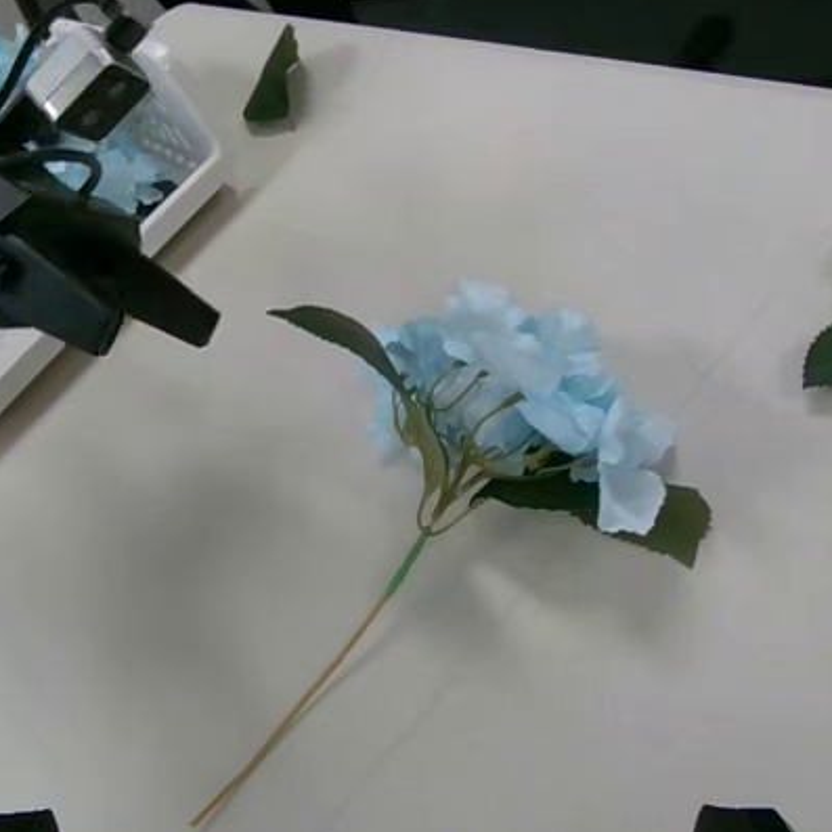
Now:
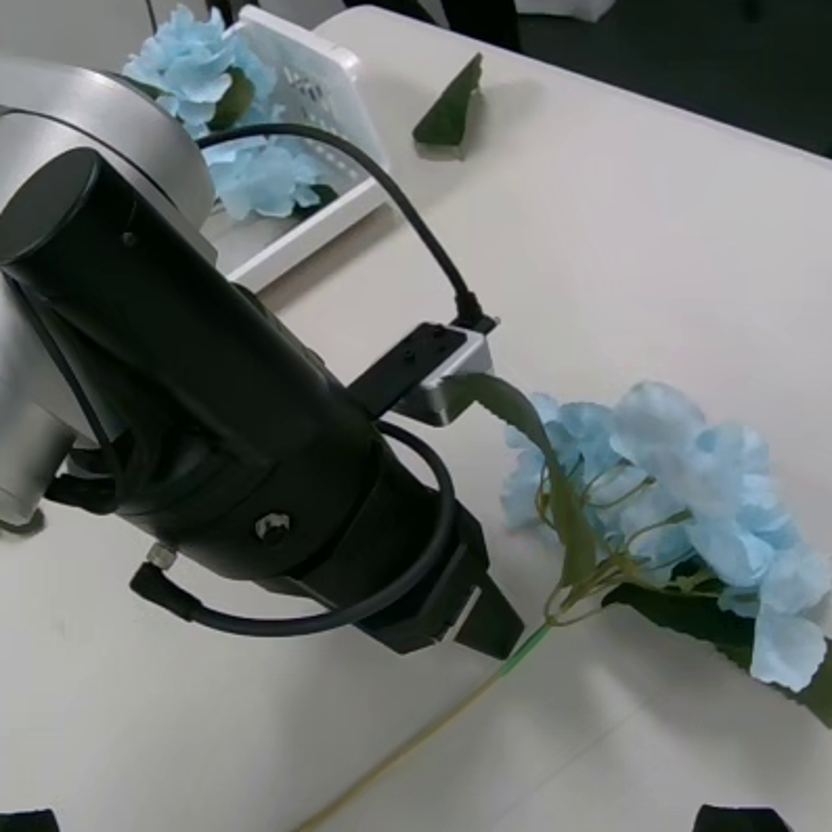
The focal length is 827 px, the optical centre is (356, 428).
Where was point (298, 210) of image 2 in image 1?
[142, 208]
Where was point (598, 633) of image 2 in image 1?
[474, 534]
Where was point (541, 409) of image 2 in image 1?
[380, 333]
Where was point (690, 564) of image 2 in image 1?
[534, 444]
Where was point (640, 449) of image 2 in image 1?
[467, 346]
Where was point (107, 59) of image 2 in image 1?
out of view
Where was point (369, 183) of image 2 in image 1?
[204, 167]
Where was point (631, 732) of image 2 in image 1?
[518, 618]
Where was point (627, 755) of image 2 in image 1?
[518, 639]
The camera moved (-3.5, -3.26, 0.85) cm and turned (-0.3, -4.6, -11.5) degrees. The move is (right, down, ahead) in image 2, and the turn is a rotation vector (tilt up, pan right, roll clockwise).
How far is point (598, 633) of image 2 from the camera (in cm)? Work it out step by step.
Match in image 1: (474, 534)
Lens distortion: small
Corrected for the turn = (474, 534) rotated by (0.3, 4.6, 11.5) degrees = (519, 559)
Disparity in x = 519 - 598 = -79 px
Pixels from centre = 519 - 356 = 163 px
Depth = (focal length * move right - pixels from centre * move ahead) / disparity = (827 * (-3.5) - 163 * 0.85) / (-79) = (-2894.5 - 138.55) / (-79) = -3033.05 / (-79) = 38.4 cm
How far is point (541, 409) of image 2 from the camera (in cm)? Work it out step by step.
Match in image 1: (380, 333)
Lens distortion: small
Corrected for the turn = (380, 333) rotated by (0.3, 4.6, 11.5) degrees = (465, 341)
Disparity in x = 465 - 541 = -76 px
Pixels from centre = 465 - 356 = 109 px
Depth = (focal length * move right - pixels from centre * move ahead) / disparity = (827 * (-3.5) - 109 * 0.85) / (-76) = (-2894.5 - 92.65) / (-76) = -2987.15 / (-76) = 39.3 cm
